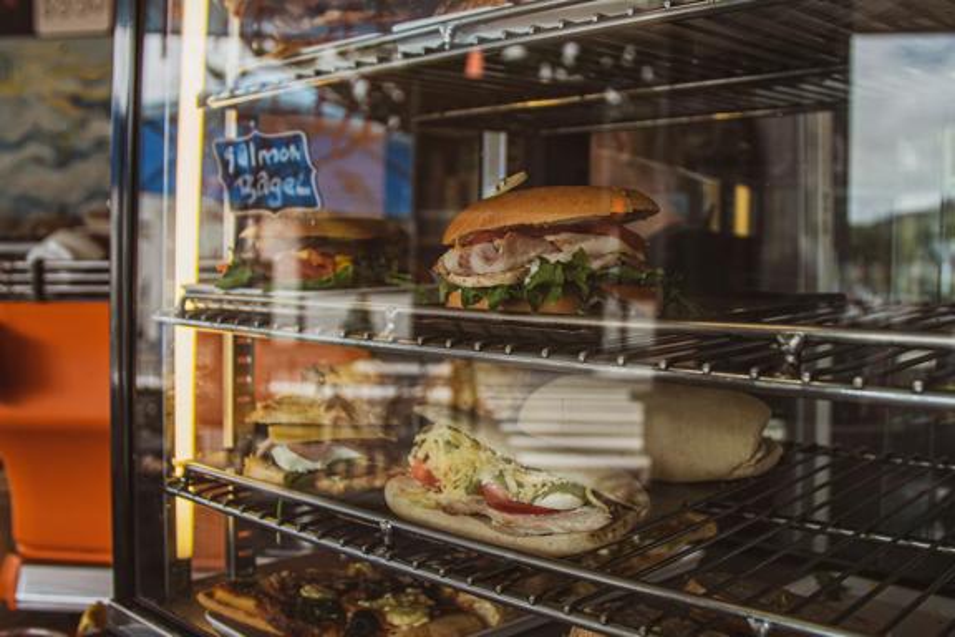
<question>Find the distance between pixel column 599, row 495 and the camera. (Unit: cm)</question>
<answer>95.4cm</answer>
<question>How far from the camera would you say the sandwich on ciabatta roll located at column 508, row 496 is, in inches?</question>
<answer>38.4in</answer>
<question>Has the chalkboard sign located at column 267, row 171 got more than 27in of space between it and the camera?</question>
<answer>yep</answer>
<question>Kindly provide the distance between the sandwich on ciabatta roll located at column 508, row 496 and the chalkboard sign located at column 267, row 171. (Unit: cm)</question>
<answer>31.5cm</answer>
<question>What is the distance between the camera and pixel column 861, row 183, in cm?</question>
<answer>118.2cm</answer>
